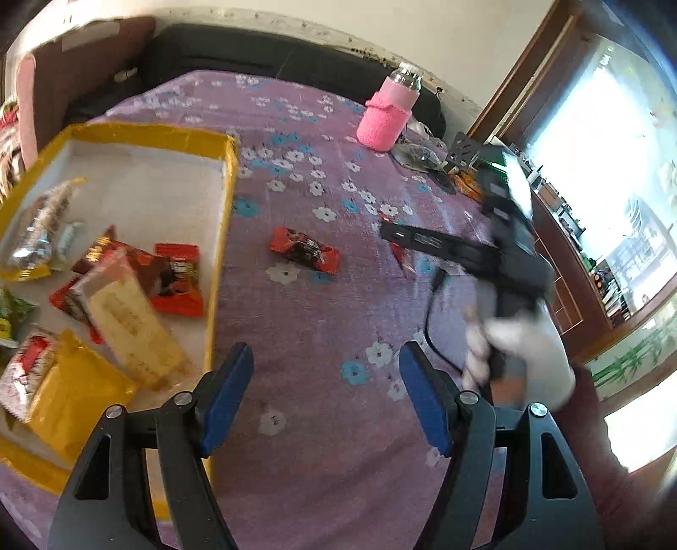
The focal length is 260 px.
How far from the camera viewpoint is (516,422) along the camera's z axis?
0.060 meters

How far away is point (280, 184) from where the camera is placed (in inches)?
11.10

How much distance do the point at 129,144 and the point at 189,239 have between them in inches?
6.26

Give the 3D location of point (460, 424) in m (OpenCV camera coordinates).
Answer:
(0.041, 0.045, 0.064)

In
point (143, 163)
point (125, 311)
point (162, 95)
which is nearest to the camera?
point (125, 311)

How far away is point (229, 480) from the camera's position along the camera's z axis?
0.370 ft

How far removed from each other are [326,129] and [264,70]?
43.53 inches

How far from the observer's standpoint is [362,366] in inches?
7.72

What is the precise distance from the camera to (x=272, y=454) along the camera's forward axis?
13.3 centimetres

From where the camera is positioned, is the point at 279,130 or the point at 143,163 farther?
the point at 279,130

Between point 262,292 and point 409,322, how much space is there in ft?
0.459

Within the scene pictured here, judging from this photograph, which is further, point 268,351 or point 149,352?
point 268,351

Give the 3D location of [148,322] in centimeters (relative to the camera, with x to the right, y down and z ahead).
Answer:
(-10.6, 2.6, 12.8)

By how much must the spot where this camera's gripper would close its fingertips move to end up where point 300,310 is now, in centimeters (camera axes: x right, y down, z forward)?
(-2.1, -1.0, 7.2)

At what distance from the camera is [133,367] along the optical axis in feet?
0.376

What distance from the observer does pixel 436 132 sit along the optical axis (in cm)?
134.6

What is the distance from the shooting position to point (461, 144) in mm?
448

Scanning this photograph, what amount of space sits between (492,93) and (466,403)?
80.33 inches

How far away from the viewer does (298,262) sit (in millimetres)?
229

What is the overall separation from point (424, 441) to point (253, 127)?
0.439 metres

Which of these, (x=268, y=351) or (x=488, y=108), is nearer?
(x=268, y=351)

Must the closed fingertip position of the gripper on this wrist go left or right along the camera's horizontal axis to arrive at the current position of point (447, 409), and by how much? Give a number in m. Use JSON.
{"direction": "right", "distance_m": 0.038}

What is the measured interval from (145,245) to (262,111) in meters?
0.349

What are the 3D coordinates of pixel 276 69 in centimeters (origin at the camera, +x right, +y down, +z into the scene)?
(-27.1, -112.2, 105.8)

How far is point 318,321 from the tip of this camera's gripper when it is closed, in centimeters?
7.4

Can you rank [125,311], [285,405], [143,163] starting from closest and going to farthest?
[125,311], [285,405], [143,163]

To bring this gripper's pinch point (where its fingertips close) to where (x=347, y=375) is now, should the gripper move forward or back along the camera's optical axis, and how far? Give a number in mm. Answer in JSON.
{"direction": "forward", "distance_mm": 57}
